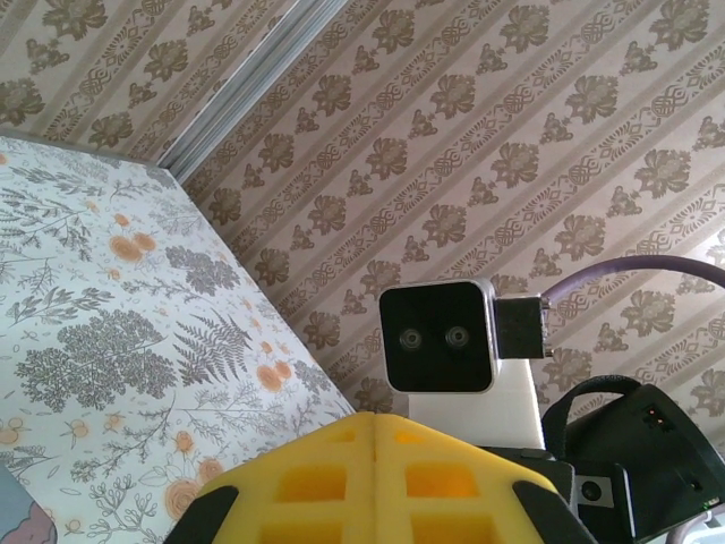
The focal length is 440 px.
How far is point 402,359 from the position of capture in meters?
0.171

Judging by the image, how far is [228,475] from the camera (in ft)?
0.223

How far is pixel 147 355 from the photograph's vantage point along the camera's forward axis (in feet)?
1.467

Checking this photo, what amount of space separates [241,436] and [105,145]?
494mm

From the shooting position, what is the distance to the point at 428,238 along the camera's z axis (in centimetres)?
69.2

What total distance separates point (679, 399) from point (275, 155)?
718mm

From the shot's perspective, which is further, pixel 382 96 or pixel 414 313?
pixel 382 96

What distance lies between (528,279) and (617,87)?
29.1cm

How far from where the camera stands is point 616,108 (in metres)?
0.608

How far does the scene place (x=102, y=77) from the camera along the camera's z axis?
569 mm

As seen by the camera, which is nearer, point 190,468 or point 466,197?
point 190,468

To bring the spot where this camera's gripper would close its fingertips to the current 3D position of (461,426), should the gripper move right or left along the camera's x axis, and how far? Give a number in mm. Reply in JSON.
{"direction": "right", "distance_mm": 34}

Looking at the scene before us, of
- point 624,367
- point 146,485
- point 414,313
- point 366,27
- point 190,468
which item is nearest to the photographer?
point 414,313

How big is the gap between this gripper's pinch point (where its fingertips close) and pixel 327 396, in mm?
589

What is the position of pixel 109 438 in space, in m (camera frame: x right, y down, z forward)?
(-0.210, 0.135, 0.357)

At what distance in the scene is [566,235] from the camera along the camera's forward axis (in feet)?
2.091

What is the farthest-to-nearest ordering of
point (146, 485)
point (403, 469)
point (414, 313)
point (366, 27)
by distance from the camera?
point (366, 27), point (146, 485), point (414, 313), point (403, 469)

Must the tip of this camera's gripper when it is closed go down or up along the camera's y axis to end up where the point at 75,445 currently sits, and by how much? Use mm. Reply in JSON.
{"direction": "down", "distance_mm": 98}

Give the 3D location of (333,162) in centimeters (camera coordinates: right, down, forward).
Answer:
(-5.4, -18.1, 72.6)

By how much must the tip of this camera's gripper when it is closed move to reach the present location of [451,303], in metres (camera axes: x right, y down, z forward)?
(0.030, -0.023, 0.070)

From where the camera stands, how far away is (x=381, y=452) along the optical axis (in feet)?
0.241

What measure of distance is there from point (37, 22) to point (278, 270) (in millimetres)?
445

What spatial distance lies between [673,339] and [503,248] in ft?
0.861

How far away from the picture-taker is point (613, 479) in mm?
150

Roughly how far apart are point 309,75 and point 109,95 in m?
0.301

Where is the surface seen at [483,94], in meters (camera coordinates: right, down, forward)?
(0.174, -0.266, 0.655)

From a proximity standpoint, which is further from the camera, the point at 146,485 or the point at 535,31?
the point at 535,31
